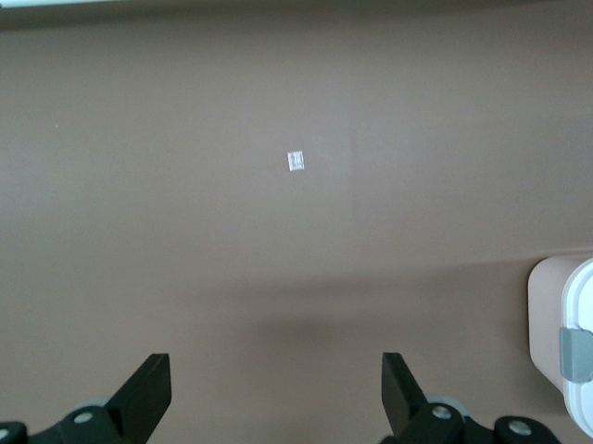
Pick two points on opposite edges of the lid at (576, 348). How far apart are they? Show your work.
True size: about 19.3 cm
Opposite edges: (576, 269), (576, 423)
Apparent size = 423 - 269 = 154 px
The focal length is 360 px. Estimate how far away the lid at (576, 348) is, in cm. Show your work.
Depth = focal length * true size / apparent size = 360 * 19.3 / 154 = 45.1 cm
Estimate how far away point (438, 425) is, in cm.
9.9
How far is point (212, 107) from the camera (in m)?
0.560
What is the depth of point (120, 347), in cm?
60.4
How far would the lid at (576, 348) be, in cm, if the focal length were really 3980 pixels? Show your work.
Depth = focal length * true size / apparent size = 3980 * 19.3 / 154 = 498.8 cm
